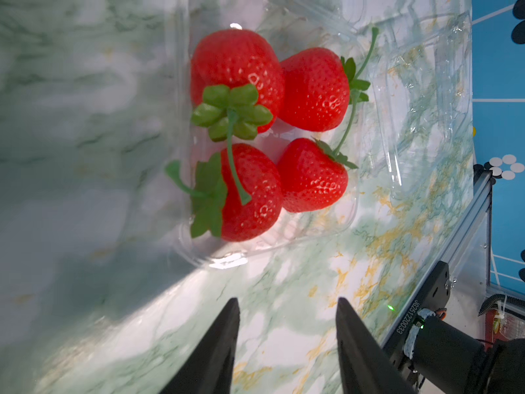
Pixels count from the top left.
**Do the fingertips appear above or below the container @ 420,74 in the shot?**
The fingertips appear below the container @ 420,74 in the shot.

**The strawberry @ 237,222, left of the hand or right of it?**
Left, no doubt.

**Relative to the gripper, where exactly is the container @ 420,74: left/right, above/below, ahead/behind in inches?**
Approximately 5.5 inches right, 3.2 inches up and 7.2 inches forward.

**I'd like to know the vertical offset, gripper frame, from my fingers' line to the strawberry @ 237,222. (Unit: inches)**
1.4 inches up in the wrist view.

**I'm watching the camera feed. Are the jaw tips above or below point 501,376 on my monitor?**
The jaw tips appear above point 501,376 in the image.

